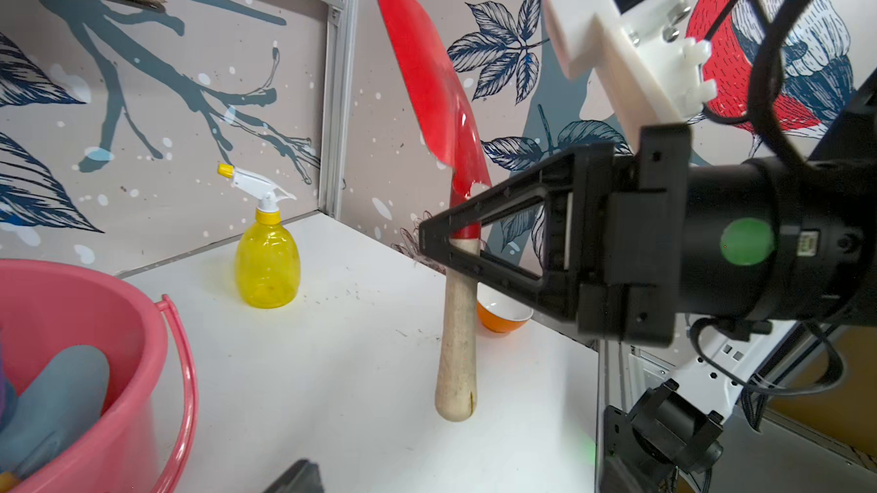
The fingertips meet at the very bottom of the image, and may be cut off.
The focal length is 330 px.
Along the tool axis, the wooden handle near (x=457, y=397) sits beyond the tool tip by 56 mm.
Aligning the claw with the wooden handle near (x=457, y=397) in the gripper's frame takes 3 mm left and 28 mm down.
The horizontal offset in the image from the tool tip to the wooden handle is 3 mm left.
